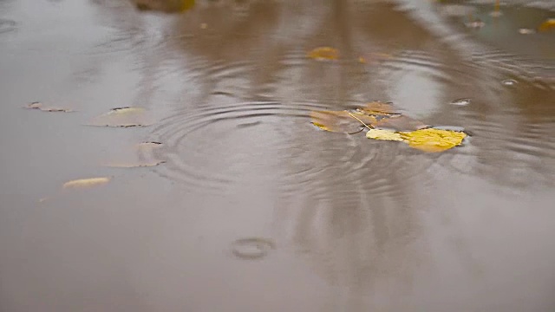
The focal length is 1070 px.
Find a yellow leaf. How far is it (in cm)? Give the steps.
Location: (433, 139)
Endpoints: (402, 138), (463, 139)
Size in the image = sqrt((463 - 402)^2 + (139 - 138)^2) = 61 px
True size ≈ 6.4 cm
Depth = focal length * true size / size in the image = 1070 * 6.4 / 61 = 112.3 cm
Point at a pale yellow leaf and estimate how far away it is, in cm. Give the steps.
Location: (87, 182)
Endpoints: (62, 186), (110, 178)
Size in the image = sqrt((110 - 62)^2 + (186 - 178)^2) = 49 px
True size ≈ 4.8 cm
Depth = focal length * true size / size in the image = 1070 * 4.8 / 49 = 104.8 cm
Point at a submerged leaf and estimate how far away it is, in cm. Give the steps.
Location: (366, 118)
Endpoints: (312, 119), (427, 125)
Size in the image = sqrt((427 - 312)^2 + (125 - 119)^2) = 115 px
True size ≈ 12.7 cm
Depth = focal length * true size / size in the image = 1070 * 12.7 / 115 = 118.2 cm
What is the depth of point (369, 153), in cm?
110.6
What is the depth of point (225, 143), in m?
1.135
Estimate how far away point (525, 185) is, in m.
1.043
